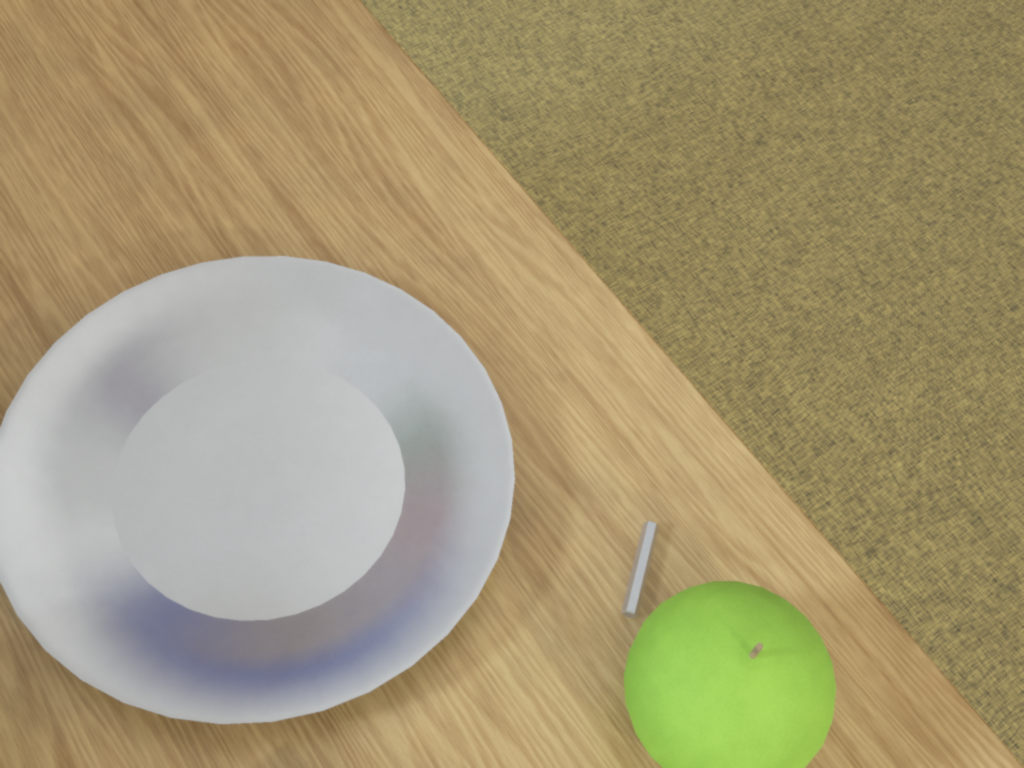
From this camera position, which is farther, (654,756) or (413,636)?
(413,636)

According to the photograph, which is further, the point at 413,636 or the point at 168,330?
the point at 168,330

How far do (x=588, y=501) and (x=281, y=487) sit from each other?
13.4cm

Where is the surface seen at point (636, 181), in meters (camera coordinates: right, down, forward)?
(0.147, -0.240, 1.462)

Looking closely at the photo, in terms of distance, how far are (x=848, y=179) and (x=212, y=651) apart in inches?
46.67

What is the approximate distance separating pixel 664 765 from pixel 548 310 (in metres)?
0.229

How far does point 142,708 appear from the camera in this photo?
46.4 cm

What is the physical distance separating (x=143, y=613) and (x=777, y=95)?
1248 mm

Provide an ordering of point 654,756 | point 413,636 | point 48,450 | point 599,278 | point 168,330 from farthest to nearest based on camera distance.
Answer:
point 599,278 → point 168,330 → point 48,450 → point 413,636 → point 654,756

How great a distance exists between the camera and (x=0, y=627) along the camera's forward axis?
49.7cm

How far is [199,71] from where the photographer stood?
2.155 ft

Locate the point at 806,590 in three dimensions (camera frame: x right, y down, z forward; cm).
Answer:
(12.7, 8.9, 53.4)

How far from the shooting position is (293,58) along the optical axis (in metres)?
0.667

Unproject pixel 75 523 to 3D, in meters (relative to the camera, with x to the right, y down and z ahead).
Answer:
(-0.181, 0.058, 0.512)

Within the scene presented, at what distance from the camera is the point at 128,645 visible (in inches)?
19.02

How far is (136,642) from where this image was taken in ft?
1.592

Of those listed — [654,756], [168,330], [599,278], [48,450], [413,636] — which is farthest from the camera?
[599,278]

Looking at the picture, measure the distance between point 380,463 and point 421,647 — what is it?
0.304ft

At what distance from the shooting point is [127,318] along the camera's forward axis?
1.820 feet

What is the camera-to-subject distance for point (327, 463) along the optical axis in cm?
54.1

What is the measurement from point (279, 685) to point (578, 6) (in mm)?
1292

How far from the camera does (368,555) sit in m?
0.521

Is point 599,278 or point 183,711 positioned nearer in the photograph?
point 183,711
